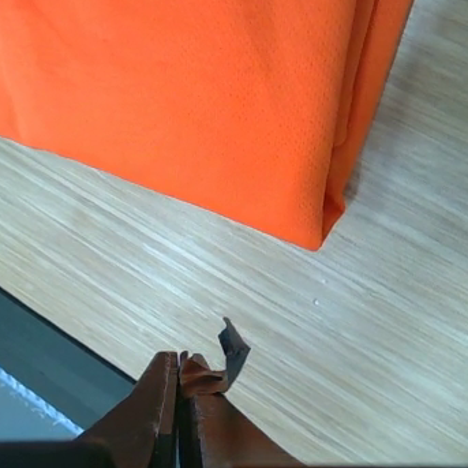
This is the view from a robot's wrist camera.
Prompt: sideways offset the orange cloth @ (221, 90) vs gripper
[millimeters]
Response: right by 13 millimeters

Prompt: tcp to the orange cloth @ (221, 90) along the approach axis, how far
[millimeters]
Response: approximately 73 millimeters

